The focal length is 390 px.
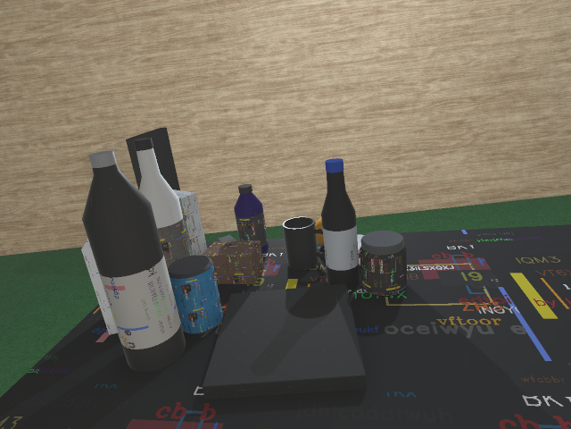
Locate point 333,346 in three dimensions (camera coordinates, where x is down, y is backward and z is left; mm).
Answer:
(180, -540, -65)

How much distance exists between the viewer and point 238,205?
2.849 ft

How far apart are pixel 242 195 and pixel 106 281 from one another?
0.393m

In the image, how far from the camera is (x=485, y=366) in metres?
0.501

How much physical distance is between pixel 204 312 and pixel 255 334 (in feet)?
0.317

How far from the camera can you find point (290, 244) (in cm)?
79.2

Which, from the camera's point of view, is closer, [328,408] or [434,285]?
[328,408]

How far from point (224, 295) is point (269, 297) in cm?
11.1

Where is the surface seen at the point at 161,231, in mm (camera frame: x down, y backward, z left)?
(29, -696, 218)

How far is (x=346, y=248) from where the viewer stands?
0.683 meters

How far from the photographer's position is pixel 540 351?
514 mm

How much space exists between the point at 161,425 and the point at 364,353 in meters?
0.277

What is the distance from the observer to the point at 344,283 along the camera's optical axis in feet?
2.319

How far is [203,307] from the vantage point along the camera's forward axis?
62.4 centimetres

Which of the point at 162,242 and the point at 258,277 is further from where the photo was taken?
the point at 258,277

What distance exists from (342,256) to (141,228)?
340 millimetres

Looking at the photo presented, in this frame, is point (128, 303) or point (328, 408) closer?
point (328, 408)

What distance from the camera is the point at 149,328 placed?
549mm

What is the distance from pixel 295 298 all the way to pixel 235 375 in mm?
189

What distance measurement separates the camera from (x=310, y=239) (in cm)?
78.8

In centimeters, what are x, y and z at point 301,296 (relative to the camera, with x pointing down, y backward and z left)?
(13.8, -66.9, -2.6)

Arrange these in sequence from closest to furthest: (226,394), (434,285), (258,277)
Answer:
1. (226,394)
2. (434,285)
3. (258,277)

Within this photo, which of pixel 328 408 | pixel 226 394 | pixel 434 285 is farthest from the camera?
pixel 434 285
